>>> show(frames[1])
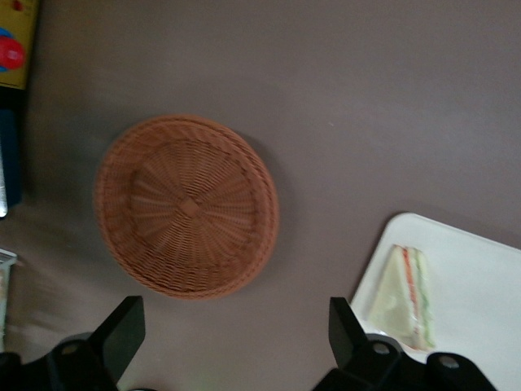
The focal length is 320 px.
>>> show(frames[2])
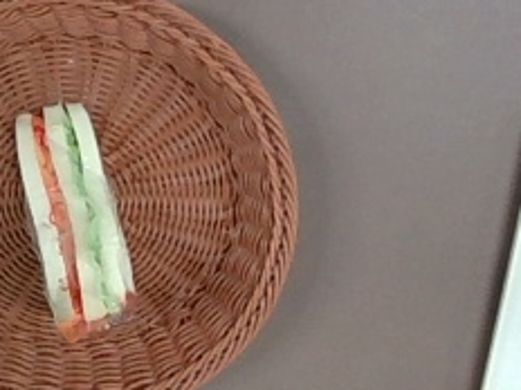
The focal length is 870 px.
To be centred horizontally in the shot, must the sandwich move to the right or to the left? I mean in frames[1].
Left.
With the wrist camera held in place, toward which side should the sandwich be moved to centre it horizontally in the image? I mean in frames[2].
Right.
